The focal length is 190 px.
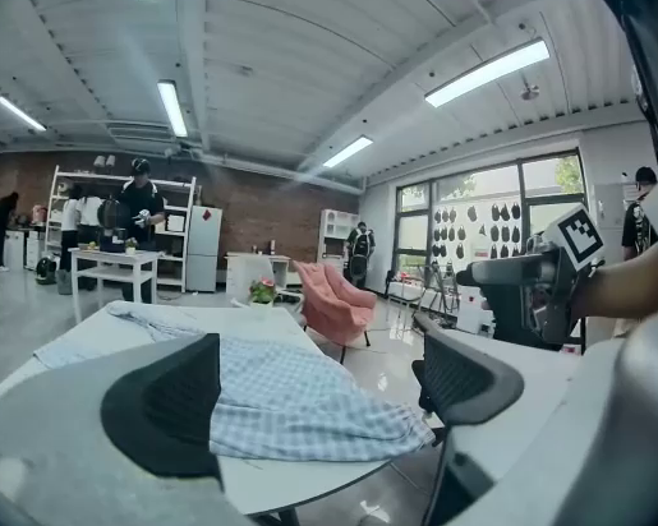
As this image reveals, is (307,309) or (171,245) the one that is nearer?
(307,309)

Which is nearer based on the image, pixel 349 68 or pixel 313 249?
pixel 349 68

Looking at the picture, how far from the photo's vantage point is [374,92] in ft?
5.44

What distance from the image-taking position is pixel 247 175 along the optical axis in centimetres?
367.9

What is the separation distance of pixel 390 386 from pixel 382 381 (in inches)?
3.23

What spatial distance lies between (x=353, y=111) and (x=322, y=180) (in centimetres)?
219.7

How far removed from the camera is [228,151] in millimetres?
3348

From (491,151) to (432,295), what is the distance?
100.89 inches

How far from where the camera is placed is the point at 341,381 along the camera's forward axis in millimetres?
388

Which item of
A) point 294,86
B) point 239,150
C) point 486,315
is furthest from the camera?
point 239,150

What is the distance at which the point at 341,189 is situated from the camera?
4521 millimetres

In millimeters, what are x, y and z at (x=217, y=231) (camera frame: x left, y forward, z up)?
(1952, 3063, 517)

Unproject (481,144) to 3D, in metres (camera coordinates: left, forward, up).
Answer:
(-2.390, 2.199, 1.758)

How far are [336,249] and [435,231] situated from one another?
233.1 centimetres

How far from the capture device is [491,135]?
202.7 cm

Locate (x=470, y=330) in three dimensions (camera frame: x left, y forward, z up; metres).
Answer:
(-1.948, 2.302, -0.972)

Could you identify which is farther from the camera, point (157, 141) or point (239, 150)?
point (239, 150)

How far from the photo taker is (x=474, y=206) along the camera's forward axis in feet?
9.17

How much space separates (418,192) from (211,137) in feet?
14.26

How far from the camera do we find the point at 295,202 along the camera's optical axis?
4.28 meters

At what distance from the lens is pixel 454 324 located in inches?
93.89

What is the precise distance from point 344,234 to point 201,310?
4.23 meters

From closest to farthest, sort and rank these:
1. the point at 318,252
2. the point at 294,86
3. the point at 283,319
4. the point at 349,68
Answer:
1. the point at 283,319
2. the point at 349,68
3. the point at 294,86
4. the point at 318,252
